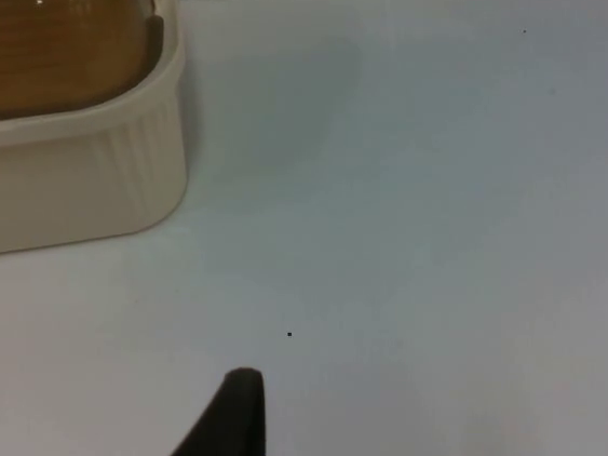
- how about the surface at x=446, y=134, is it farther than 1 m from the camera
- No
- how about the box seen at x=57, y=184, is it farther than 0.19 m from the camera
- Yes
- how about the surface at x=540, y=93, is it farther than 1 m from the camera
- No
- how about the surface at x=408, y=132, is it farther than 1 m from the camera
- No
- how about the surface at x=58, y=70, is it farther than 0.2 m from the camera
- Yes
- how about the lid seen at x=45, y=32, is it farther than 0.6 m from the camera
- No
